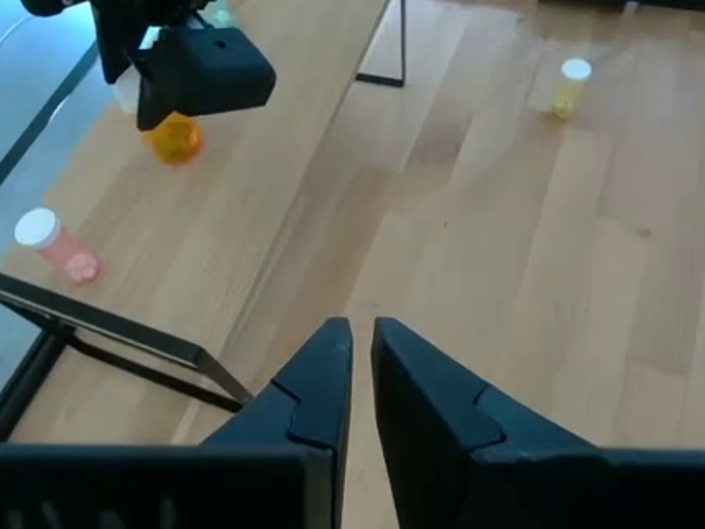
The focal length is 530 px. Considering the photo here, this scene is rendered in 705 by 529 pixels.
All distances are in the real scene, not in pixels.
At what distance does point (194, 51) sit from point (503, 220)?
1.140ft

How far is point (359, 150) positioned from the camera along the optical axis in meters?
0.58

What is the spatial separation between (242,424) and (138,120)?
0.33 m

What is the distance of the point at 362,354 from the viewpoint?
0.47m

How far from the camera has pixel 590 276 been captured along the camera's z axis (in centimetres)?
48.8

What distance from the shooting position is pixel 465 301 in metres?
0.49

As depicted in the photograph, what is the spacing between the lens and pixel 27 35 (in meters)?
1.93

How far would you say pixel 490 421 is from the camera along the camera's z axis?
67 millimetres

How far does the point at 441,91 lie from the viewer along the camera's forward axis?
0.61 meters

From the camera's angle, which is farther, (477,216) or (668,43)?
(668,43)

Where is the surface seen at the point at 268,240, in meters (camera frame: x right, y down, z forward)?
(-0.058, -0.016, 0.362)

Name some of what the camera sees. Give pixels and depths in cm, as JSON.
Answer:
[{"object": "orange bottle", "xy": [173, 135], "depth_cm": 38.4}]

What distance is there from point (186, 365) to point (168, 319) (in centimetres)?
4.4

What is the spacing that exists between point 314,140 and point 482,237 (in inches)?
7.94

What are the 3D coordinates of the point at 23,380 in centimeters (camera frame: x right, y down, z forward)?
(-30.3, 10.7, 46.5)

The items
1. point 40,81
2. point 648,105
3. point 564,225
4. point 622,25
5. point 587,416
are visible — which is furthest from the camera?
point 40,81

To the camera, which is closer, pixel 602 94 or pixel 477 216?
pixel 477 216

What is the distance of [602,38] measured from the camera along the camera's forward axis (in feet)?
2.03
